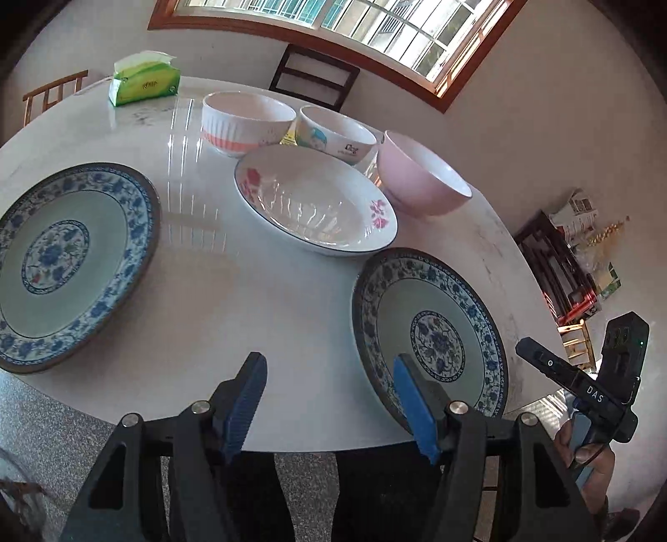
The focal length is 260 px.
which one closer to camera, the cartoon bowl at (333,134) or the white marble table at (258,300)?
The white marble table.
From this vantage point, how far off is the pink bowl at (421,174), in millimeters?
260 millimeters.
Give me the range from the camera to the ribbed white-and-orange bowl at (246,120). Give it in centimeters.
20.5 centimeters.
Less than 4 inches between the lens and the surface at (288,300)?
No.
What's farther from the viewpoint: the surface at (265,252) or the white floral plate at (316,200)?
The white floral plate at (316,200).
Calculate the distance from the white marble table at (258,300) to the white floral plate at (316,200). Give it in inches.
5.8 inches.
